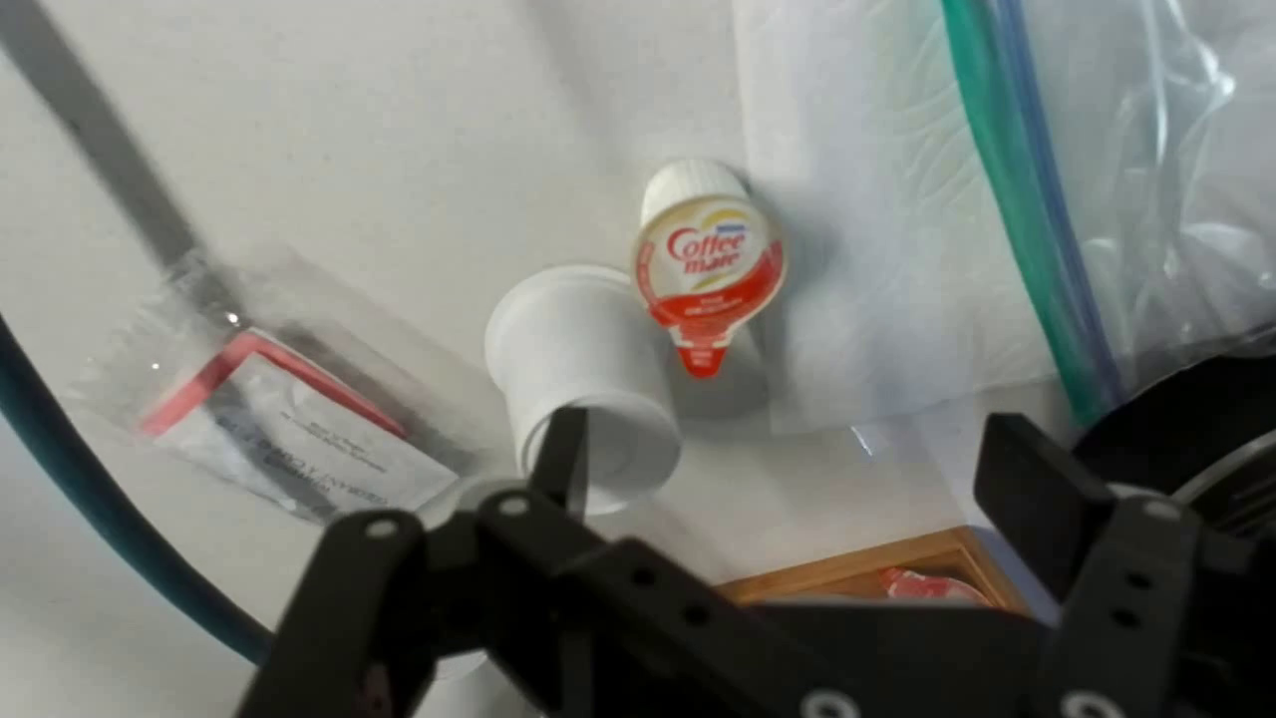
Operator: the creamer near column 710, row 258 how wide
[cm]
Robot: 3.3cm
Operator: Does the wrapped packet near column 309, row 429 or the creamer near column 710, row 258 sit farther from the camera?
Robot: The wrapped packet
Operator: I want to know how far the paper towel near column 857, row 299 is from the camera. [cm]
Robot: 20.4cm
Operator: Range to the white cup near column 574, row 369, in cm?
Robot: 15.8cm
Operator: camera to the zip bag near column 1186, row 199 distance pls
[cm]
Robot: 20.7cm
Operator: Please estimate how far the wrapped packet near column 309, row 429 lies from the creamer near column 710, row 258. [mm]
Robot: 112mm
